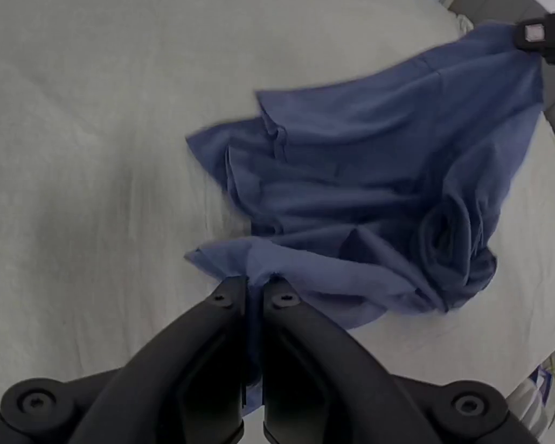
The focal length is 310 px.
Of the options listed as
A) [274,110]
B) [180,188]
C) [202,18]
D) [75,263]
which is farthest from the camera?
[202,18]

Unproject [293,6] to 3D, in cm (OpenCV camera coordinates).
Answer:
(3.5, -37.2, 44.2)

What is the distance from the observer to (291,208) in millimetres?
257

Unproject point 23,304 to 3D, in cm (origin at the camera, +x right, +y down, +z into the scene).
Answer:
(-16.8, 6.9, 15.9)

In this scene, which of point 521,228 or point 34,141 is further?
point 521,228

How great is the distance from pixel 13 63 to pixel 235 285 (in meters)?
0.326

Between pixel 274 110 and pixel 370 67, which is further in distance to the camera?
pixel 370 67

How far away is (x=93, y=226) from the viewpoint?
0.661ft

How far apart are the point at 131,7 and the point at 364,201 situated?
0.374m

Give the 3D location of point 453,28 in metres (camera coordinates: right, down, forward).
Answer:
(0.612, -0.598, 0.768)

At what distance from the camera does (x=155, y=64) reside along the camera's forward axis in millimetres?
277

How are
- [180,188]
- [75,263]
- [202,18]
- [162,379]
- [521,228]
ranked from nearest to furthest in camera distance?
[162,379] < [75,263] < [180,188] < [202,18] < [521,228]

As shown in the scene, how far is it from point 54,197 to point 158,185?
0.086 m

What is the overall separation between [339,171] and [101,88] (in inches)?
9.73

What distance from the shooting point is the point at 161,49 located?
28.8 centimetres

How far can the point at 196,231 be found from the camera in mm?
234

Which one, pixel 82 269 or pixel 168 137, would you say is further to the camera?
pixel 168 137

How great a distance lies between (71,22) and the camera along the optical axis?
25.3cm

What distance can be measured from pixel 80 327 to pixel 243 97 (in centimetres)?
26.4

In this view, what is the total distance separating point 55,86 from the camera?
0.221 metres

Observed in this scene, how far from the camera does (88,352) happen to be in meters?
0.169

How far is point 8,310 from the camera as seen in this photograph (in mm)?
153

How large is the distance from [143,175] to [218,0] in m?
0.329
